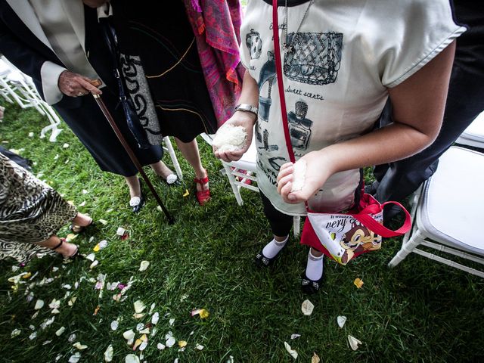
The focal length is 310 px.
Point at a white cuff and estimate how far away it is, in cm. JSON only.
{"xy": [51, 82], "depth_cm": 102.0}
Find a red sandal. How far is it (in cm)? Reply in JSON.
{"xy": [203, 193], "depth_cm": 168.1}
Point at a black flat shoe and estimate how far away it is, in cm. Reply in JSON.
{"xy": [138, 200], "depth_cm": 173.2}
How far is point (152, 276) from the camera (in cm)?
144.3
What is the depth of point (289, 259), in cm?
137.4
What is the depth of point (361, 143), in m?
0.657
